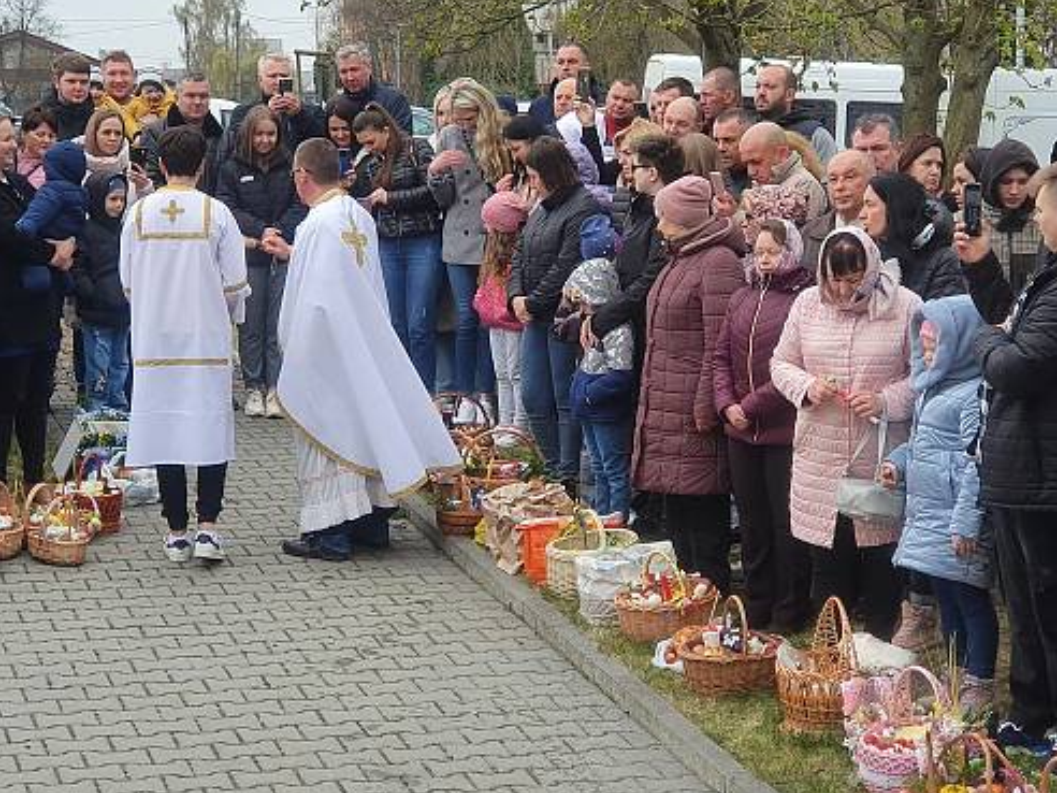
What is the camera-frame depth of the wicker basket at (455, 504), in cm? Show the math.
Edge pixels: (460, 472), (459, 535)
Actual span across the view ≈ 33.4 cm
Apparent span = √((460 - 459)² + (535 - 472)²) = 63 px
Focal length ≈ 2170 px
Distance = focal length · actual span / apparent span = 2170 · 33.4 / 63 = 1150.4 cm
